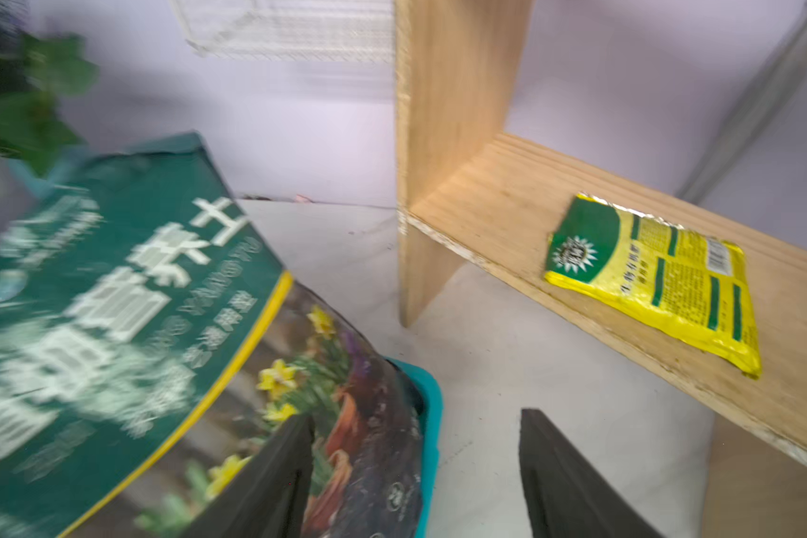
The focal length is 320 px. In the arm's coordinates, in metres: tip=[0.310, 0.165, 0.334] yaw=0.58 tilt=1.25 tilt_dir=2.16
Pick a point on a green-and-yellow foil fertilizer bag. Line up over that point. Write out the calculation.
Green-and-yellow foil fertilizer bag: at (659, 270)
Going straight down, the gripper lands at: (418, 499)
Offset right in the picture ≈ 0.183 m
Offset up in the picture ≈ 0.131 m
Picture right, in the arm's axes = (cos(yaw), sin(yaw)) = (cos(0.58), sin(0.58)) = (0.836, 0.548)
Picture up, in the arm's axes = (-sin(yaw), cos(yaw)) = (-0.548, 0.836)
Move = offset right * picture right + offset up * picture up = 0.183 * (0.836, 0.548) + 0.131 * (-0.548, 0.836) = (0.081, 0.210) m
New position = tip + move = (0.310, 0.165) + (0.081, 0.210) = (0.391, 0.375) m
Length of the move = sqrt(0.081^2 + 0.210^2) = 0.225 m
Lined up to begin with (within 0.02 m)? 0.225 >= 0.02, so no
